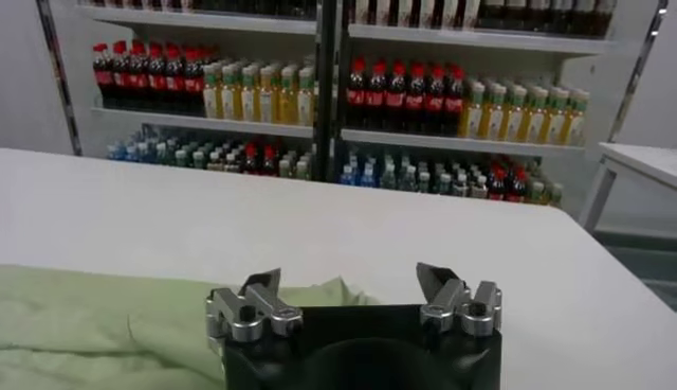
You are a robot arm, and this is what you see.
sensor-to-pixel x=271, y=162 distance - 1.39 metres
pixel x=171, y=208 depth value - 0.51 metres
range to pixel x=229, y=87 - 1.32 metres
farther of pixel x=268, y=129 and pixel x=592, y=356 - pixel x=268, y=129
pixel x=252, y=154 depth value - 1.40 metres
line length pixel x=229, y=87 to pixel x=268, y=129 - 0.22 metres
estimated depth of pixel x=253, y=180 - 0.62 metres
